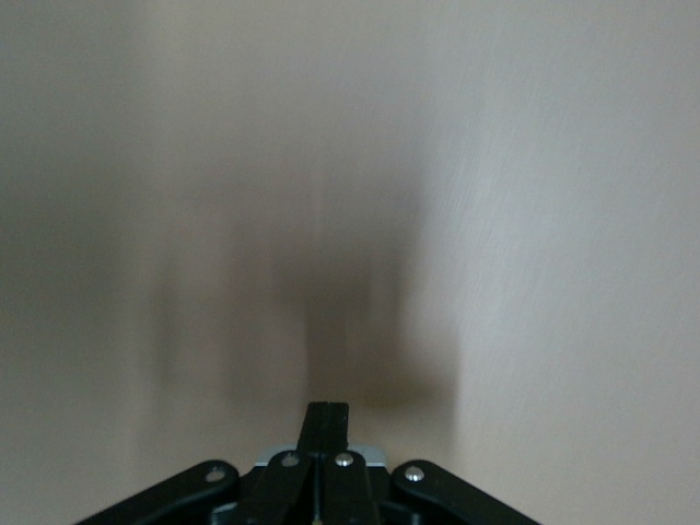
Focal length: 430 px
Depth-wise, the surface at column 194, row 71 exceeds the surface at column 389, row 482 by 3.3 cm.
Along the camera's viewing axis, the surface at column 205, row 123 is 14.7 cm out.
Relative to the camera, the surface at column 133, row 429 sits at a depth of 16.0 cm.
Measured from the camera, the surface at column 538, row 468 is 15.0 cm away.
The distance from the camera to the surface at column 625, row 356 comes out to 14.4 cm.
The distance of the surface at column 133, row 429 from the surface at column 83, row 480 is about 3.1 cm.
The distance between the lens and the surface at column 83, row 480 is 16.4 cm.
